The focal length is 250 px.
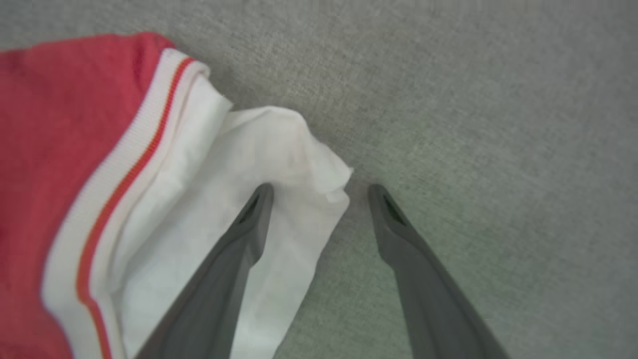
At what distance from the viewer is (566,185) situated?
3.81 inches

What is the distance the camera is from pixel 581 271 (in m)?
0.104

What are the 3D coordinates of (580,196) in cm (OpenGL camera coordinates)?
(11.3, -0.9, -9.8)

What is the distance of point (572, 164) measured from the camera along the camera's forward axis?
9.6 cm

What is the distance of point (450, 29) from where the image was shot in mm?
89

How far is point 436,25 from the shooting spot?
89 millimetres

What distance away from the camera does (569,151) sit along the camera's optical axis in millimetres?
95

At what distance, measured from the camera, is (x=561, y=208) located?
98 millimetres

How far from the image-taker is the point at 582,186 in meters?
0.098

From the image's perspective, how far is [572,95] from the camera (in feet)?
0.302
